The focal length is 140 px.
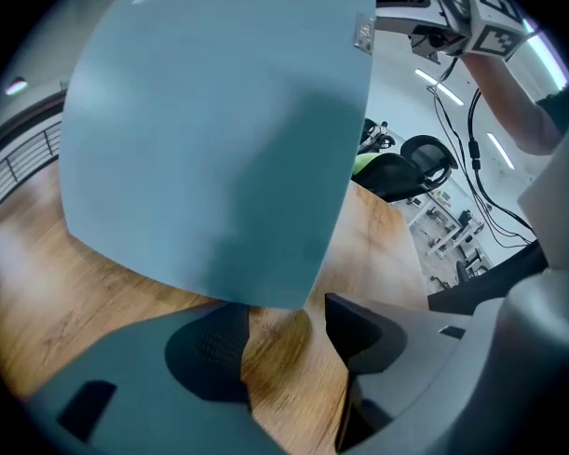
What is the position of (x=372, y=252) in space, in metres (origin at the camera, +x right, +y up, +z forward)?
(0.145, -0.042, 0.210)

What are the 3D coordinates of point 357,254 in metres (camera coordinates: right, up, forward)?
(0.110, -0.041, 0.198)

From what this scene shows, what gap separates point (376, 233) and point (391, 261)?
2.55 inches

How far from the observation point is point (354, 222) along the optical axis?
0.823 ft

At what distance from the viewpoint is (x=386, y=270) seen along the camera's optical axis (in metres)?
0.19

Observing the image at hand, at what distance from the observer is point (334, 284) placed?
0.16 metres

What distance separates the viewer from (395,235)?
0.27m

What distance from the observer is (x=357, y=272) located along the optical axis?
17.6cm

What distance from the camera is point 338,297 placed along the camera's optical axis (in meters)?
0.09

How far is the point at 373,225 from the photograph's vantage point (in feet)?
0.87

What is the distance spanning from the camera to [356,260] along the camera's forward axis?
189 mm

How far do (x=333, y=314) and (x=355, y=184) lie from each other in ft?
1.31

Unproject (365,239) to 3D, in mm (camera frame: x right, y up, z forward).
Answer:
(142, -21, 228)

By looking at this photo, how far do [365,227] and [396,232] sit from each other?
0.351 feet

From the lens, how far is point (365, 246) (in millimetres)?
216
